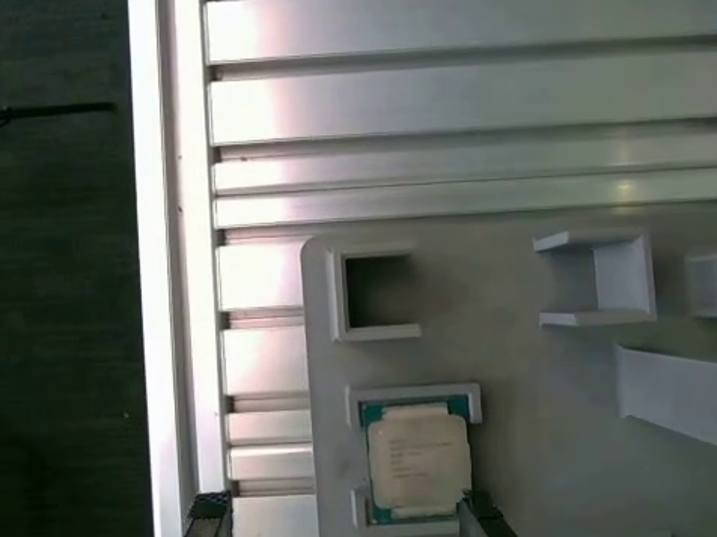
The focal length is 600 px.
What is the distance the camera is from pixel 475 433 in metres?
0.28

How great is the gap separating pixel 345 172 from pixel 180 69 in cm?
9.5

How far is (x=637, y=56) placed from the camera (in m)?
0.30

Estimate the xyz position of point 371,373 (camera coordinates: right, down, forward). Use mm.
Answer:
(6, 49, 276)

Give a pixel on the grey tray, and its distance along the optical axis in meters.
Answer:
(540, 409), 0.280 meters

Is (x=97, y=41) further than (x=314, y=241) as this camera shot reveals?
Yes

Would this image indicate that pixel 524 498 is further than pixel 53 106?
No

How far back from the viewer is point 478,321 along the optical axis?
280mm

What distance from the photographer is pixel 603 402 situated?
0.28m

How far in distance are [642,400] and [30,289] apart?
112.5 cm

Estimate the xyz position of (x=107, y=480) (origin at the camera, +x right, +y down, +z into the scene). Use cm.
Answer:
(-47.4, 40.3, 108.6)

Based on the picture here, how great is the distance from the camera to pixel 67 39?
114.1cm

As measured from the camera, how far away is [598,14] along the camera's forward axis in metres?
0.30

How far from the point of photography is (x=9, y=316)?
1096 millimetres

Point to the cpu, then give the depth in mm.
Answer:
(417, 459), 260 mm

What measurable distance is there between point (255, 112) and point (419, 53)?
0.08 meters

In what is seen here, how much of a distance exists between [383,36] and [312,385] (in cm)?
17.0

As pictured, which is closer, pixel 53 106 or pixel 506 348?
pixel 506 348

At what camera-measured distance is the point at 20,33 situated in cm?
113.9
